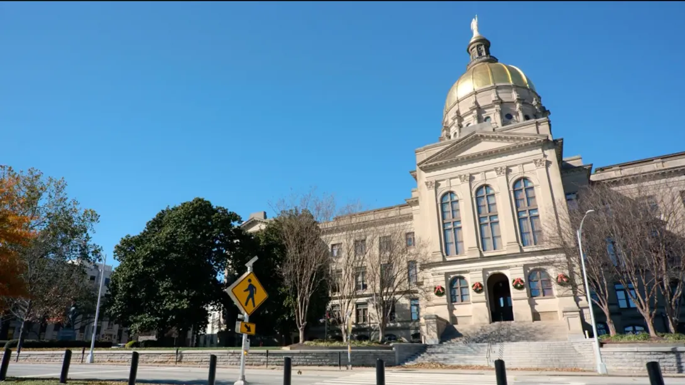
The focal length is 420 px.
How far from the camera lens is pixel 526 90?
57.3 meters

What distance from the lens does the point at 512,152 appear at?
128 feet

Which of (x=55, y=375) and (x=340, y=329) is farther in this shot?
(x=340, y=329)

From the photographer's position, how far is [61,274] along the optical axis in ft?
129

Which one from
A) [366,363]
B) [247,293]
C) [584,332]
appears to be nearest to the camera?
[247,293]

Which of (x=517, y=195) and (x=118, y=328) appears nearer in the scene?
(x=517, y=195)

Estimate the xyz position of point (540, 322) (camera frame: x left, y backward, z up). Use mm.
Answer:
(-15198, -32375, -9971)

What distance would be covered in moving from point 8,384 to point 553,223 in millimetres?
33714

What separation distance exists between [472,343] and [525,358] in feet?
12.4

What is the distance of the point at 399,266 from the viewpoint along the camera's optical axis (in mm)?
35000

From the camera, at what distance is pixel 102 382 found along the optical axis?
1398 centimetres

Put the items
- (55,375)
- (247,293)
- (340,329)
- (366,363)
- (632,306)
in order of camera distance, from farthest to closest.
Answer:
1. (340,329)
2. (632,306)
3. (366,363)
4. (55,375)
5. (247,293)

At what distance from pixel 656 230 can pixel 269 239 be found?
30.4 m

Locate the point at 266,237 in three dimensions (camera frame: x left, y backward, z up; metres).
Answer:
(7.42, -41.06, -4.34)

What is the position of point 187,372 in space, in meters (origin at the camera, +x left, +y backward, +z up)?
(7.44, -20.30, -8.67)

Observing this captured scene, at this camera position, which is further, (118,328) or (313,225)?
(118,328)

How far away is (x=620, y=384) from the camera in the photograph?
15.3m

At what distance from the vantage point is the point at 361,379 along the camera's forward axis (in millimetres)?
16672

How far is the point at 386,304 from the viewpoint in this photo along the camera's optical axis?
35.4 meters

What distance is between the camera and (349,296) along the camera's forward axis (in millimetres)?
33500

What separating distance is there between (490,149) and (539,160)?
4349mm

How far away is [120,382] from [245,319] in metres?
6.79

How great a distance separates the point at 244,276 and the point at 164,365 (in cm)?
1890
